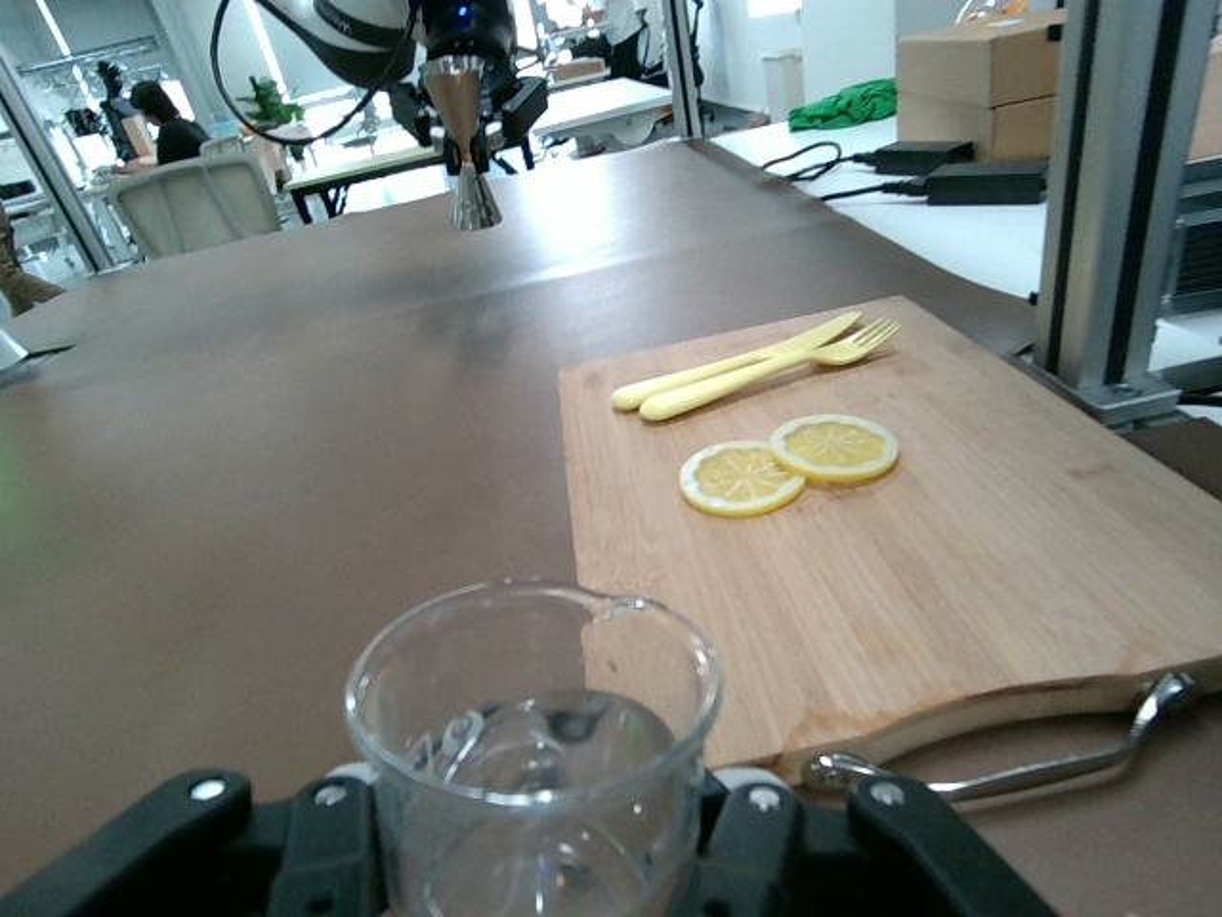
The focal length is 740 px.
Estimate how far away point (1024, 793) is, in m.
0.21
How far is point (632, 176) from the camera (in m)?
1.17
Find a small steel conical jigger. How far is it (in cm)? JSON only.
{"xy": [451, 77], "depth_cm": 56.5}
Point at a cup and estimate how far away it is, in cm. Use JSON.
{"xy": [531, 715], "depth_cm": 14.5}
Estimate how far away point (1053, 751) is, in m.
0.21
